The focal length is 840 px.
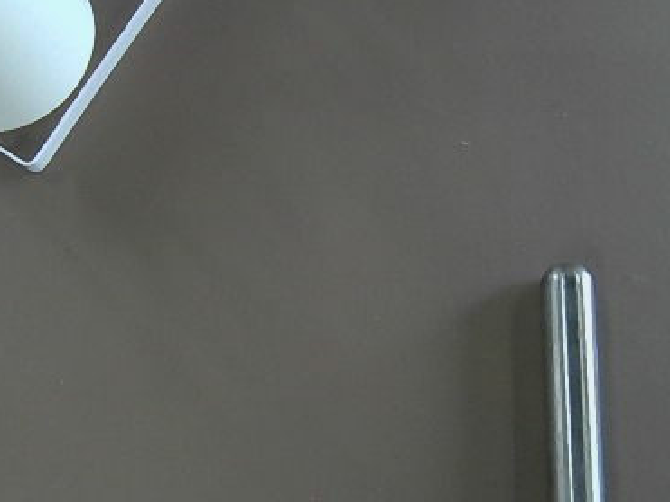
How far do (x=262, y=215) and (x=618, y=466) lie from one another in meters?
0.21

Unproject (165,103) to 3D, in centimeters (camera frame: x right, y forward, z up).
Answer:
(-8.2, 40.4, 7.1)

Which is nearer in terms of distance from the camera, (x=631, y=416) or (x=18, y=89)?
(x=18, y=89)

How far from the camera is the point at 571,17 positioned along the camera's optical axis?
424 mm

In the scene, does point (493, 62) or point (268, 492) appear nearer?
point (268, 492)

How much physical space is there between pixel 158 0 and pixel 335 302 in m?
0.17

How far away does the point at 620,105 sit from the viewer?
0.42 m

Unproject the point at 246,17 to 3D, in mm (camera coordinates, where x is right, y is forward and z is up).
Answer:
(-43, 413, 115)

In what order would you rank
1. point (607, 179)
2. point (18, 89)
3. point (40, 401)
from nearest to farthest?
point (18, 89), point (40, 401), point (607, 179)

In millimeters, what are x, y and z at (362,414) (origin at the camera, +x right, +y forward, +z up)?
(13, 392, -76)

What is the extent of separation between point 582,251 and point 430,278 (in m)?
0.07

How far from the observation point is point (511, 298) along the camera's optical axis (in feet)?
1.33

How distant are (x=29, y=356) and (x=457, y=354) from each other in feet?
0.66

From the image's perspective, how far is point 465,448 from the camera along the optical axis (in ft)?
1.29

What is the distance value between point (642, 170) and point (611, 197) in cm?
2.1

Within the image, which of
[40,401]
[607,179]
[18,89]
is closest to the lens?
[18,89]

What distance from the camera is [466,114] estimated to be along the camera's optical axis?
1.359 ft

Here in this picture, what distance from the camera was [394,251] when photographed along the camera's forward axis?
1.323 ft

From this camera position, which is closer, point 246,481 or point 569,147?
point 246,481

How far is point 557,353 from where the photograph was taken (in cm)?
38.6

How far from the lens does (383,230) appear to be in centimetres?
40.4

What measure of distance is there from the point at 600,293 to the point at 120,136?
0.24 m

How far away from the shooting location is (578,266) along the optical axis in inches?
16.00
